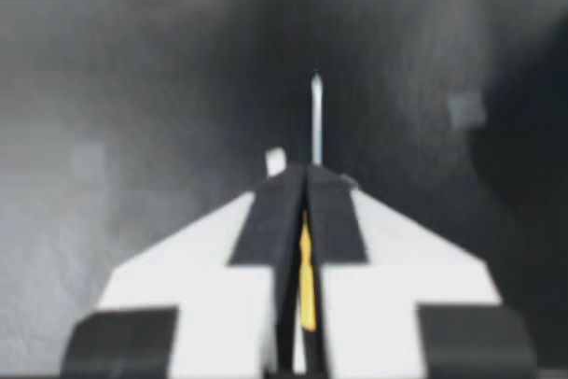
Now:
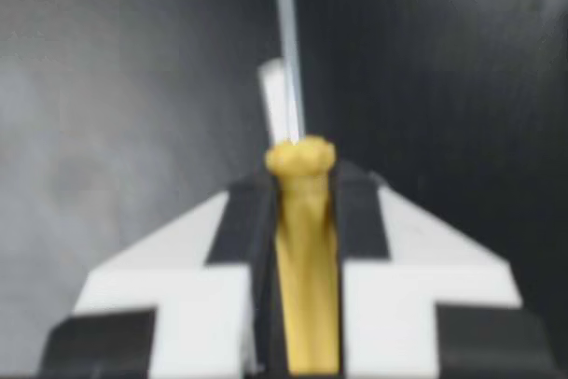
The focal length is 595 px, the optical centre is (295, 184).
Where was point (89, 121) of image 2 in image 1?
[143, 171]
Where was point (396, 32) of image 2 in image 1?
[359, 124]
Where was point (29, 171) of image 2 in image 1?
[96, 203]
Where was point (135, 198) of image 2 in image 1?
[172, 226]
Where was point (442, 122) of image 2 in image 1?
[387, 185]
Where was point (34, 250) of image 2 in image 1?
[94, 259]
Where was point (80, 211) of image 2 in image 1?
[131, 233]
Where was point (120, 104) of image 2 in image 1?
[167, 160]
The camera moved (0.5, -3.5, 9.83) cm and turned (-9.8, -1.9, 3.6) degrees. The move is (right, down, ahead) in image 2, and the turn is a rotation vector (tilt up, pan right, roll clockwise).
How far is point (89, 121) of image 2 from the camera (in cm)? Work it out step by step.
Match in image 1: (143, 171)
Lens distortion: small
Corrected for the turn = (143, 171) rotated by (9.8, 1.9, -3.6) degrees = (158, 78)
Parallax in x = 158 - 89 = 69 px
Pixels from centre = 158 - 295 = -137 px
Depth = (focal length × move right - pixels from centre × move ahead) / parallax = (595 × 0.5 - (-137) × 9.83) / 69 = (297.5 - (-1346.71)) / 69 = 1644.21 / 69 = 23.8 cm
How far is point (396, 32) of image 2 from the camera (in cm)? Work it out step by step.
Match in image 1: (359, 124)
Lens distortion: small
Corrected for the turn = (359, 124) rotated by (9.8, 1.9, -3.6) degrees = (374, 13)
Parallax in x = 374 - 396 = -22 px
Pixels from centre = 374 - 295 = 79 px
Depth = (focal length × move right - pixels from centre × move ahead) / parallax = (595 × 0.5 - 79 × 9.83) / (-22) = (297.5 - 776.57) / (-22) = -479.07 / (-22) = 21.8 cm
